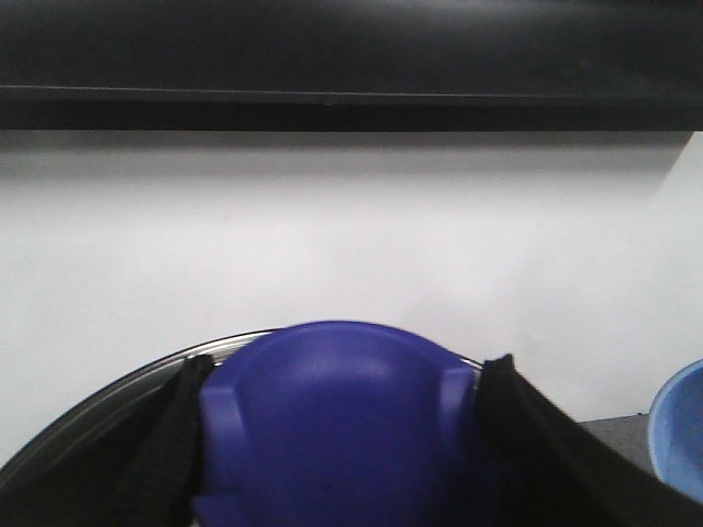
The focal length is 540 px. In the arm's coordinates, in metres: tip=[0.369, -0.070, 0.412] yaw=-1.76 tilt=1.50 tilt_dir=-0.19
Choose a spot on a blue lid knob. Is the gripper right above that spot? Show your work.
Blue lid knob: pixel (339, 440)
Spot straight below the gripper: (350, 395)
Error right in the picture ≈ -0.002 m
Error up in the picture ≈ -0.011 m
Picture right, in the arm's axes = (cos(yaw), sin(yaw)) = (cos(-1.76), sin(-1.76)) = (-0.188, -0.982)
Picture up, in the arm's axes = (-sin(yaw), cos(yaw)) = (0.982, -0.188)
Move = error right × picture right + error up × picture up = -0.002 × (-0.188, -0.982) + (-0.011) × (0.982, -0.188) = (-0.010, 0.004) m
Goal = tip + move = (0.369, -0.070) + (-0.010, 0.004) = (0.359, -0.066) m
Length of the move = √((-0.010)² + 0.004²) = 0.011 m
Lined up (within 0.02 m)? 0.011 < 0.02, so yes
